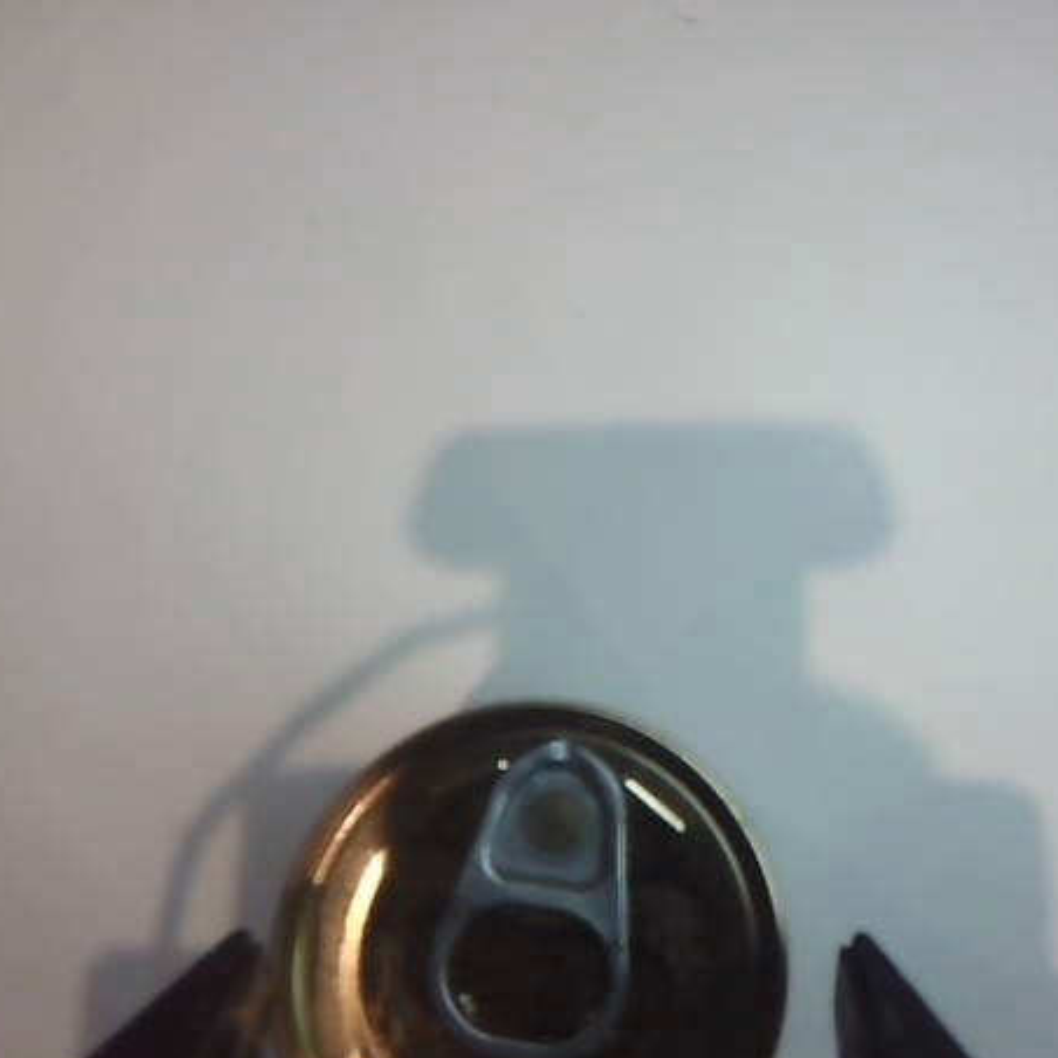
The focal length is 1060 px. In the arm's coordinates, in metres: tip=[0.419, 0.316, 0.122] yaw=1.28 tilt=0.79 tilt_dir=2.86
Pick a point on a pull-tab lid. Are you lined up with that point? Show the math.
Pull-tab lid: at (532, 925)
Where the gripper would land if lowered vertically: (573, 949)
Error right in the picture ≈ -0.005 m
Error up in the picture ≈ 0.002 m
Picture right, in the arm's axes = (cos(yaw), sin(yaw)) = (cos(1.28), sin(1.28)) = (0.287, 0.958)
Picture up, in the arm's axes = (-sin(yaw), cos(yaw)) = (-0.958, 0.287)
Move = error right · picture right + error up · picture up = -0.005 · (0.287, 0.958) + 0.002 · (-0.958, 0.287) = (-0.003, -0.004) m
Target = tip + move = (0.419, 0.316) + (-0.003, -0.004) = (0.416, 0.312) m
Distance to move = √((-0.003)² + (-0.004)²) = 0.005 m
Lined up (within 0.02 m)? 0.005 < 0.02, so yes
